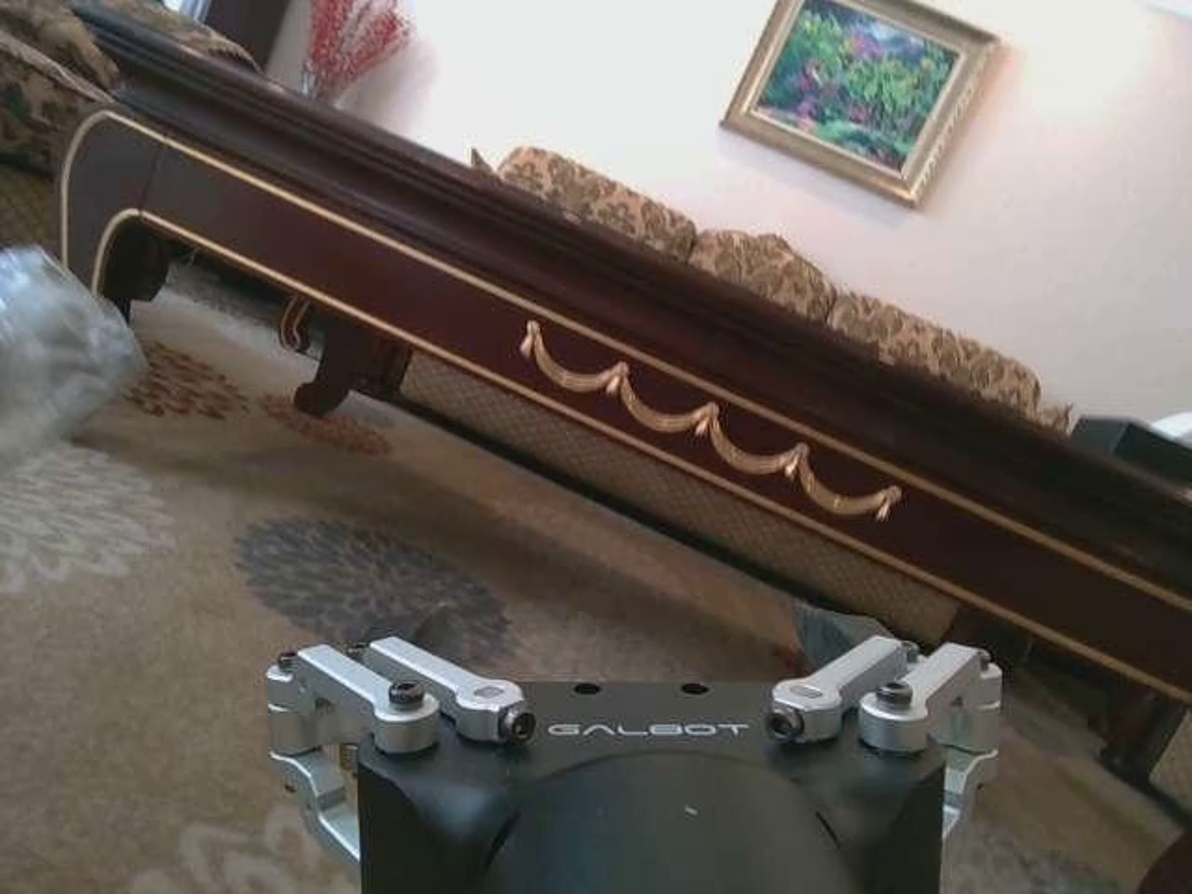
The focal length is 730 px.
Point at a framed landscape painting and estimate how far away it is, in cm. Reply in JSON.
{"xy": [861, 88], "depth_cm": 266.1}
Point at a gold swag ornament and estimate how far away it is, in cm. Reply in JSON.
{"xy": [708, 433], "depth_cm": 81.2}
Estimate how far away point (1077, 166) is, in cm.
260.0
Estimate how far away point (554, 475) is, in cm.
201.5
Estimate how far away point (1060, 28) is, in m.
2.568
